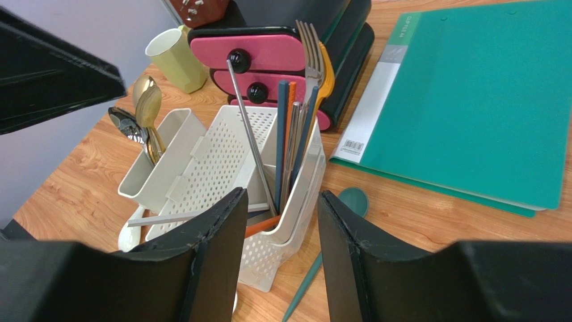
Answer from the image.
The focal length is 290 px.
Operator: Could you estimate how far the teal spoon located at (x=352, y=196) is from the fingertips of the gripper? No need to be exact.
Robot: Approximately 23 cm.
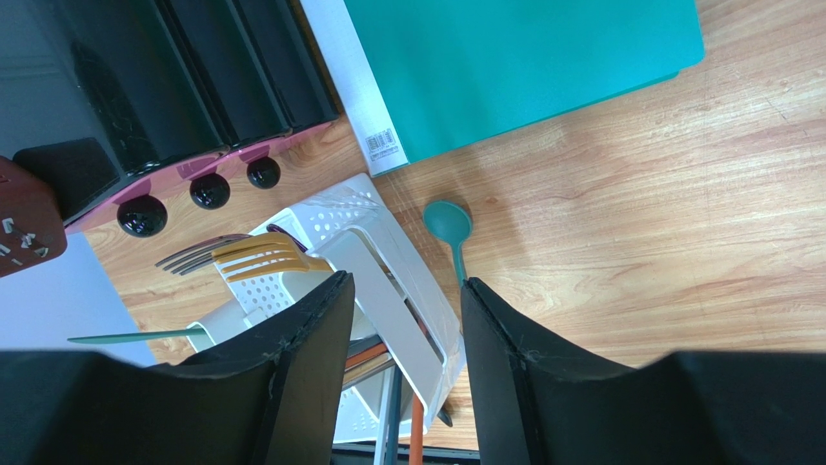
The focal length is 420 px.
Operator: Could you estimate how far the teal spoon located at (x=448, y=223) is from the fingertips of the gripper? No need to be exact.
Robot: Approximately 20 cm.
